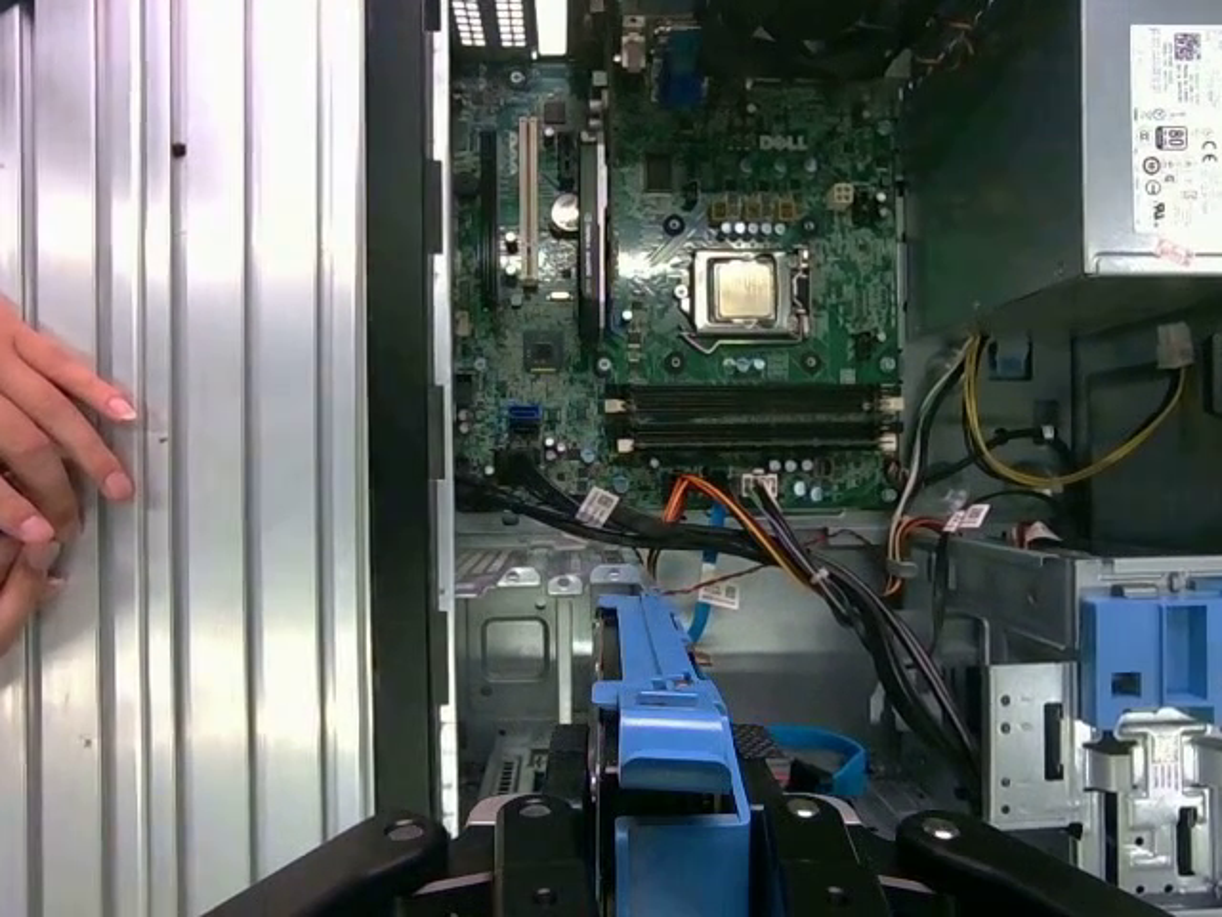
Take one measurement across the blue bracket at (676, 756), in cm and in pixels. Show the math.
Physical span ≈ 1.8 cm
Opposite edges: (619, 763), (735, 749)
Span in the image = √((735 − 619)² + (763 − 749)²) = 117 px
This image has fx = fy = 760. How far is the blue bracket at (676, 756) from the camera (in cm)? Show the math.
Distance from the camera = focal length × physical span / span in the image = 760 × 1.8 / 117 = 11.7 cm
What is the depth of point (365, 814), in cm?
41.8
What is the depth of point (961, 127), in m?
0.366
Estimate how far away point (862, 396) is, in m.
0.414
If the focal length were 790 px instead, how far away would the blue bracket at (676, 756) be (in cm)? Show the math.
Distance from the camera = focal length × physical span / span in the image = 790 × 1.8 / 117 = 12.2 cm
